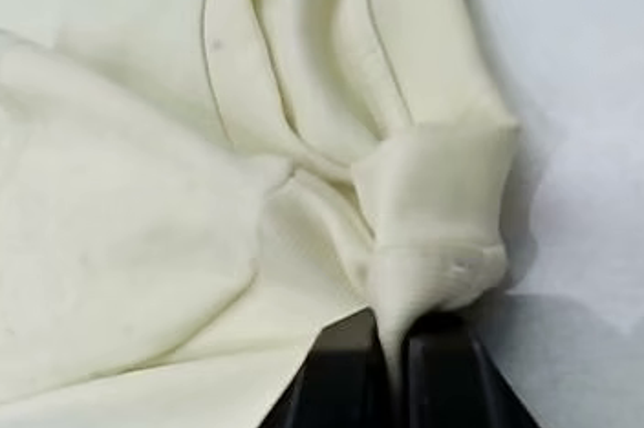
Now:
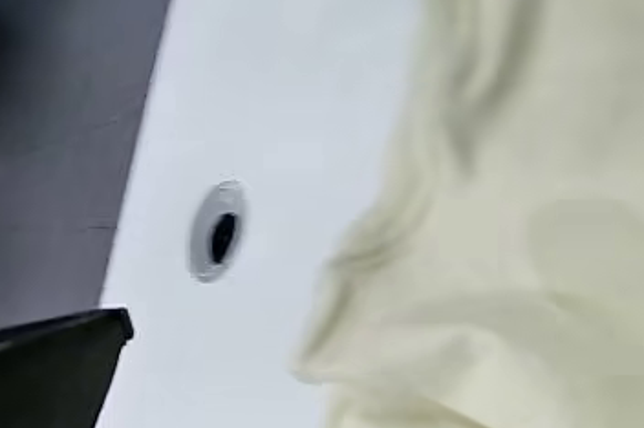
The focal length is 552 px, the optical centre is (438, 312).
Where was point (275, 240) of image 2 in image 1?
out of view
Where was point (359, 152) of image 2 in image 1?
out of view
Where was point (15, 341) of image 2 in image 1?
on the gripper
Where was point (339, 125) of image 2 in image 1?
out of view
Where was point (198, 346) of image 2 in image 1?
out of view
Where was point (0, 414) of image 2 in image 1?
on the gripper
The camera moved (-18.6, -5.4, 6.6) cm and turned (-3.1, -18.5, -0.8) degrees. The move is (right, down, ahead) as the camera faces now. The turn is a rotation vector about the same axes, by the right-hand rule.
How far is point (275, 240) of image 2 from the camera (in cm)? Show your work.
Same point in image 1: out of view, so can't triangulate
Depth by eye ≈ 31.4 cm
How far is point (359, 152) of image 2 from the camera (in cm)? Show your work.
Same point in image 1: out of view, so can't triangulate
Depth by eye ≈ 27.4 cm
